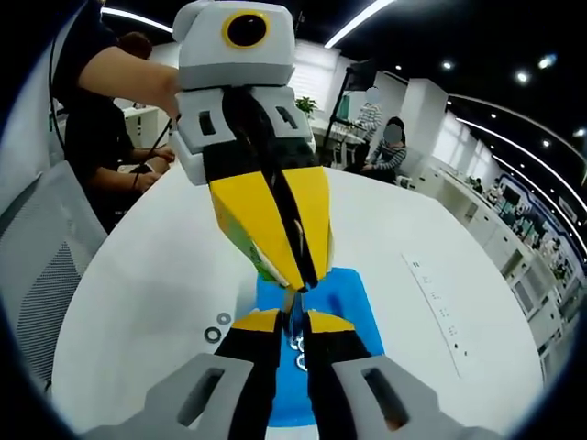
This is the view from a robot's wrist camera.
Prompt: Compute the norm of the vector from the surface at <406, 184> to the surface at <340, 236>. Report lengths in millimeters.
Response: Approx. 1915 millimeters.

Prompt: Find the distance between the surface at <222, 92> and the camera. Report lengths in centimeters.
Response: Approx. 9.5 centimeters.

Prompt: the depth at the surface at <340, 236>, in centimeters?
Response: Approx. 36.4 centimeters.

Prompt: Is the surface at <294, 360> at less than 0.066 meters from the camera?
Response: No.

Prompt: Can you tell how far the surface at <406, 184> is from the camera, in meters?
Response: Approx. 1.839 meters.

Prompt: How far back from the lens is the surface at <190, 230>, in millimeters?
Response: Approx. 283 millimeters.

